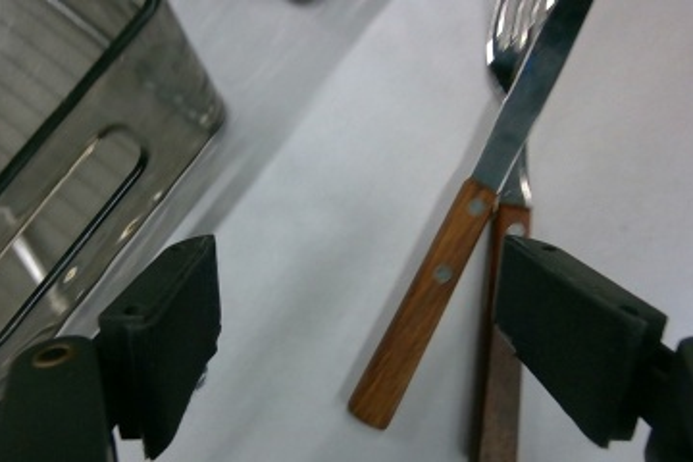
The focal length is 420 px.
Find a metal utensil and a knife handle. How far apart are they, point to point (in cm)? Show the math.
Metal utensil: pixel (401, 349), depth ≈ 15.2 cm
Knife handle: pixel (378, 391), depth ≈ 15.1 cm
Offset across the image ≈ 1.7 cm
Depth offset = 15.2 - 15.1 = 0.1 cm
Distance = √(offset across the image² + depth offset²) = √(1.7² + 0.1²) = 1.7 cm
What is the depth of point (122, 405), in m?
0.066
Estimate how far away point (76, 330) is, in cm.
16.4
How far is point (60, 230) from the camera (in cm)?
16.6
